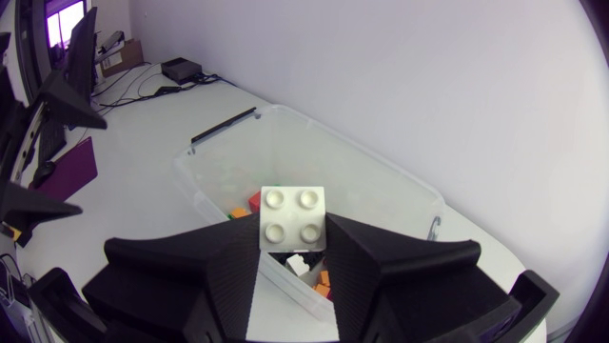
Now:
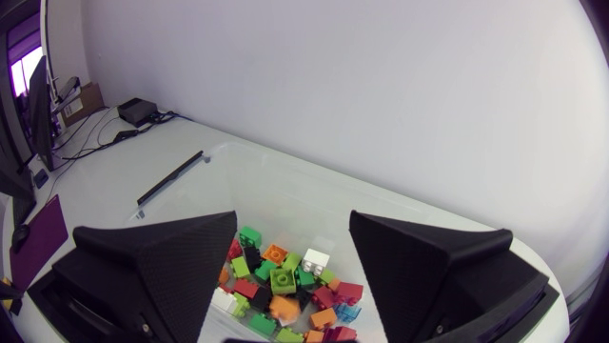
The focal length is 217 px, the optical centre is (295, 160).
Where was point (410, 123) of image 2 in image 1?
[439, 120]
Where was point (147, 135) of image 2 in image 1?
[190, 93]
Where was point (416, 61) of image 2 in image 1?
[453, 65]
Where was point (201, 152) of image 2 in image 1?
[254, 109]
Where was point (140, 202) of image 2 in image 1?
[194, 140]
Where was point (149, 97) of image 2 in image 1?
[194, 59]
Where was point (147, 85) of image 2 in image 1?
[194, 47]
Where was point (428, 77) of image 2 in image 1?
[462, 82]
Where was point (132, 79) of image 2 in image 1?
[179, 40]
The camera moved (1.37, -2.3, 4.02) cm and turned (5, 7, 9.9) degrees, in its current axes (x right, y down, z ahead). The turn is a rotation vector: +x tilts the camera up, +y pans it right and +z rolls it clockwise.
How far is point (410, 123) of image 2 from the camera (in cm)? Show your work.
In image 1: (439, 120)
Lens distortion: too large to triangulate
Depth by eye ≈ 38.6 cm
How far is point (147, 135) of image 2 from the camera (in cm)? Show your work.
In image 1: (190, 93)
Lens distortion: too large to triangulate
Depth by eye ≈ 63.0 cm
